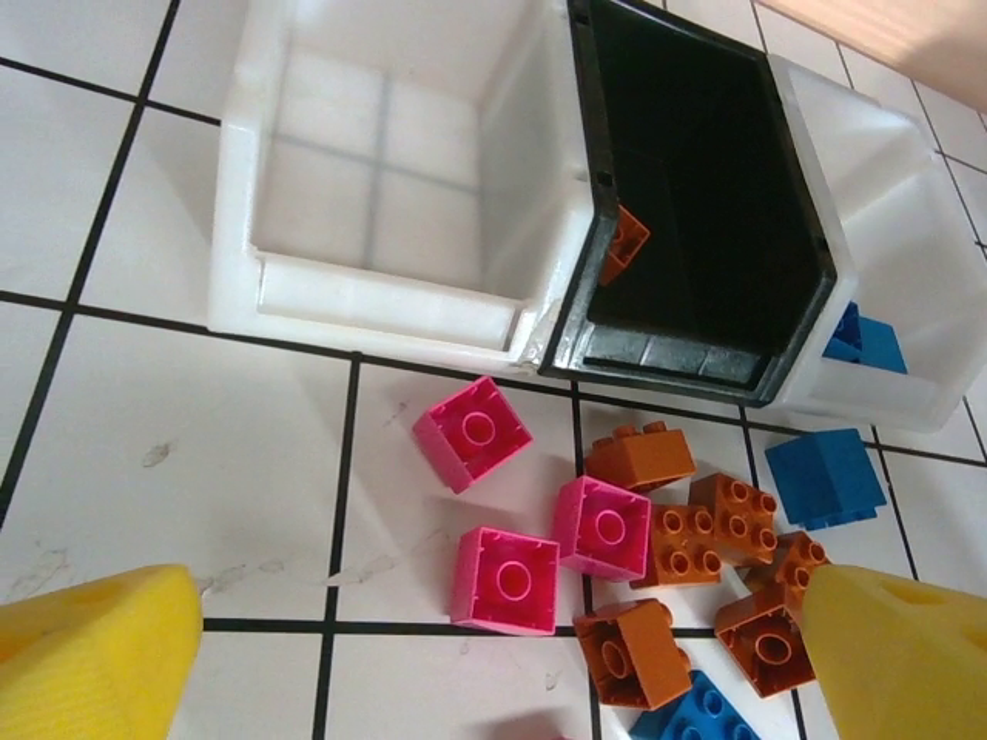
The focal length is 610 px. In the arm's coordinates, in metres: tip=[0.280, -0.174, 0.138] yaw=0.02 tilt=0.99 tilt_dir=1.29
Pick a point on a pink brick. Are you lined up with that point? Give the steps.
Pink brick: at (505, 581)
Where the gripper would land if lowered vertically: (332, 639)
Offset right in the image ≈ 0.053 m
Offset up in the image ≈ 0.019 m
Image right, in the arm's axes = (cos(yaw), sin(yaw)) = (cos(0.02), sin(0.02)) = (1.000, 0.020)
Image up, in the arm's axes = (-sin(yaw), cos(yaw)) = (-0.020, 1.000)
Move = offset right · image right + offset up · image up = 0.053 · (1.000, 0.020) + 0.019 · (-0.020, 1.000) = (0.053, 0.020) m
New position = tip + move = (0.280, -0.174) + (0.053, 0.020) = (0.333, -0.154) m
Length of the move = √(0.053² + 0.020²) = 0.057 m
Lined up (within 0.02 m)? 0.057 ≥ 0.02, so no
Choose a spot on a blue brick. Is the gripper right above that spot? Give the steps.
Blue brick: at (824, 474)
Where the gripper would land if lowered vertically: (332, 639)
Offset right in the image ≈ 0.210 m
Offset up in the image ≈ 0.073 m
Image right, in the arm's axes = (cos(yaw), sin(yaw)) = (cos(0.02), sin(0.02)) = (1.000, 0.020)
Image up, in the arm's axes = (-sin(yaw), cos(yaw)) = (-0.020, 1.000)
Move = offset right · image right + offset up · image up = 0.210 · (1.000, 0.020) + 0.073 · (-0.020, 1.000) = (0.209, 0.077) m
New position = tip + move = (0.280, -0.174) + (0.209, 0.077) = (0.489, -0.097) m
Length of the move = √(0.209² + 0.077²) = 0.223 m
Lined up (within 0.02 m)? 0.223 ≥ 0.02, so no
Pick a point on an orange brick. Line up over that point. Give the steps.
Orange brick: at (742, 509)
Where the gripper would land if lowered vertically: (332, 639)
Offset right in the image ≈ 0.166 m
Offset up in the image ≈ 0.055 m
Image right, in the arm's axes = (cos(yaw), sin(yaw)) = (cos(0.02), sin(0.02)) = (1.000, 0.020)
Image up, in the arm's axes = (-sin(yaw), cos(yaw)) = (-0.020, 1.000)
Move = offset right · image right + offset up · image up = 0.166 · (1.000, 0.020) + 0.055 · (-0.020, 1.000) = (0.165, 0.058) m
New position = tip + move = (0.280, -0.174) + (0.165, 0.058) = (0.445, -0.116) m
Length of the move = √(0.165² + 0.058²) = 0.175 m
Lined up already (within 0.02 m)? 0.175 ≥ 0.02, so no
